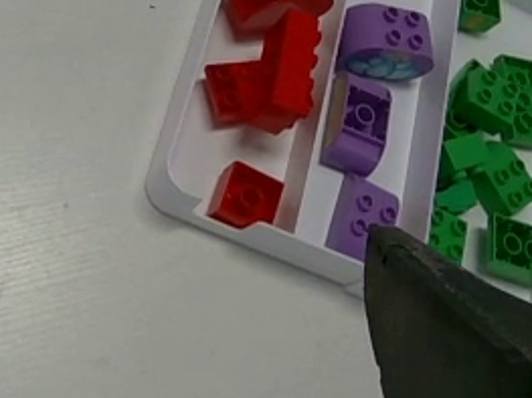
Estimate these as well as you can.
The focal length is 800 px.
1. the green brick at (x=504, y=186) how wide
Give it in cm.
3.5 cm
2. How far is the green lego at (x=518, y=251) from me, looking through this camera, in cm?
48.2 cm
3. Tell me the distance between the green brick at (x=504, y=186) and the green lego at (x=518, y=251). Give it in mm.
43 mm
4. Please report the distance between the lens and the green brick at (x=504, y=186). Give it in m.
0.502 m
